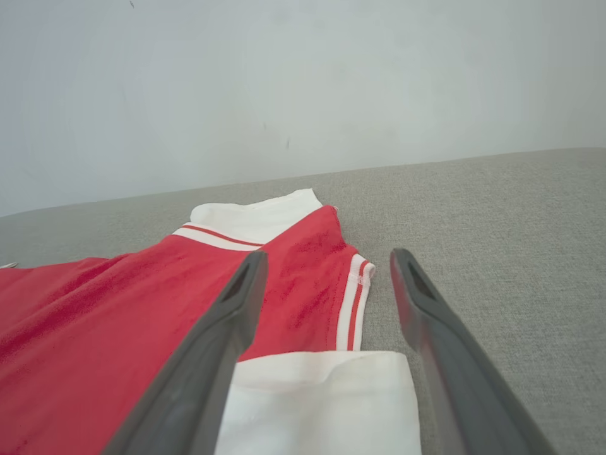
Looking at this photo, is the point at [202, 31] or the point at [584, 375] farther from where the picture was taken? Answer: Between the point at [202, 31] and the point at [584, 375], the greater distance from the camera belongs to the point at [202, 31].
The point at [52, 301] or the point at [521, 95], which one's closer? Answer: Comparing the point at [521, 95] with the point at [52, 301], the nearer to the camera is the point at [52, 301].
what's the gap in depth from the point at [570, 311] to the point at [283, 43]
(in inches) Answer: Along the optical axis, the point at [283, 43] lies beyond the point at [570, 311] by 13 inches.
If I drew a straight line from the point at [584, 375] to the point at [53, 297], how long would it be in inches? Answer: Measured point to point, the point at [584, 375] and the point at [53, 297] are 14 inches apart.
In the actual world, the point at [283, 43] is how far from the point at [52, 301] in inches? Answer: The distance of the point at [283, 43] from the point at [52, 301] is about 18 inches.
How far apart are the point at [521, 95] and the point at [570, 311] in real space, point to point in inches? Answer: Taking depth into account, the point at [521, 95] and the point at [570, 311] are 17 inches apart.
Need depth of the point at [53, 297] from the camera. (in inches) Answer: The image puts the point at [53, 297] at a depth of 10 inches.
